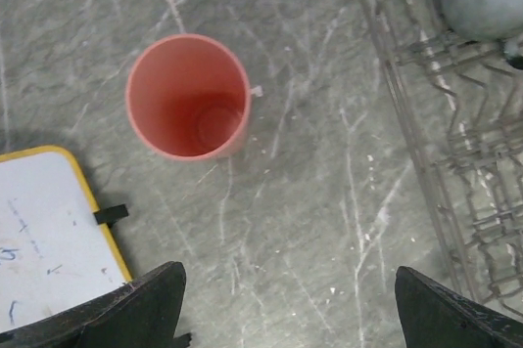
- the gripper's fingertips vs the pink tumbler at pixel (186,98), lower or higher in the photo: lower
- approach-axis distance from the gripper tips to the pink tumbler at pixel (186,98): 23.0 centimetres
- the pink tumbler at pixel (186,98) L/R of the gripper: left
